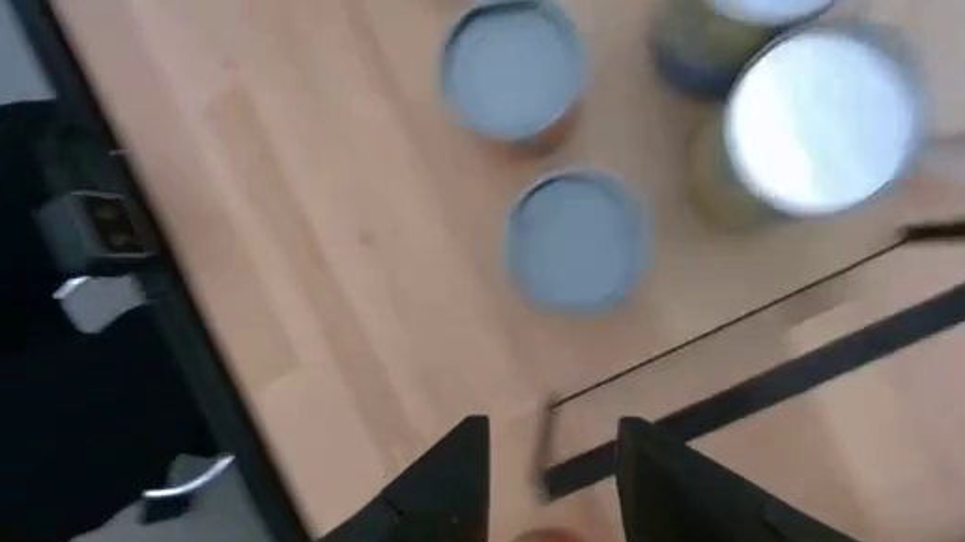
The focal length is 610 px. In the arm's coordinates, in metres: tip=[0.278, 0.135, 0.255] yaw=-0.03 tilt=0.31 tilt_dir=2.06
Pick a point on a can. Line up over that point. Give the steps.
Can: pixel (515, 62)
Spot straight below the gripper: (598, 327)
Gap right in the image ≈ -0.035 m
Gap up in the image ≈ 0.124 m
Image right, in the arm's axes = (cos(yaw), sin(yaw)) = (cos(-0.03), sin(-0.03)) = (1.000, -0.030)
Image up, in the arm's axes = (-sin(yaw), cos(yaw)) = (0.030, 1.000)
Move = gap right × image right + gap up × image up = -0.035 × (1.000, -0.030) + 0.124 × (0.030, 1.000) = (-0.031, 0.125) m
New position = tip + move = (0.278, 0.135) + (-0.031, 0.125) = (0.247, 0.260) m
Length of the move = √((-0.031)² + 0.125²) = 0.129 m
Lined up before moving (within 0.02 m)? 0.129 ≥ 0.02, so no
